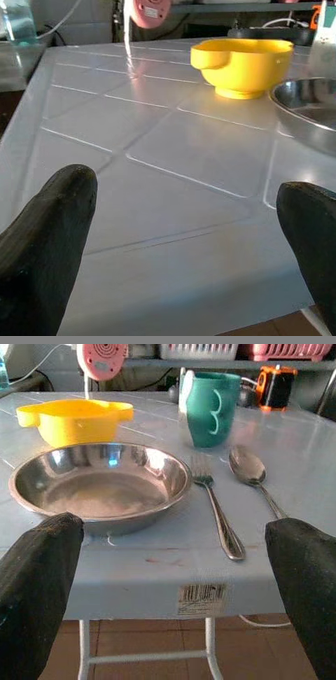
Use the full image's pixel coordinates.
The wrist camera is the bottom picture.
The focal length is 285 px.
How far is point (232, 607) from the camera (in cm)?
20.4
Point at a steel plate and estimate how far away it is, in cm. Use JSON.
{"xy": [101, 487], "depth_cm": 29.0}
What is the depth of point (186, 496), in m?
0.28
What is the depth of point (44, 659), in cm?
7.1
